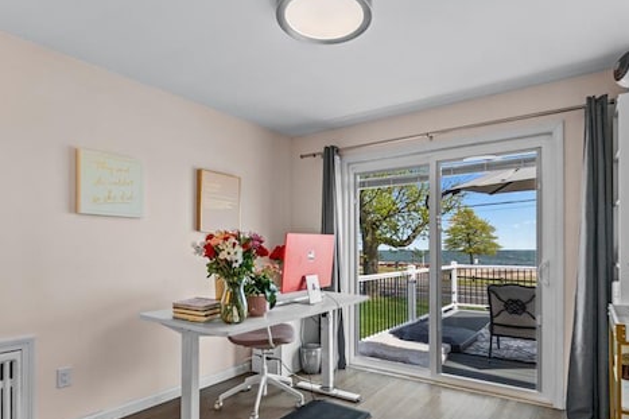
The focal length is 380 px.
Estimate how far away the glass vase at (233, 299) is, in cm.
202.7
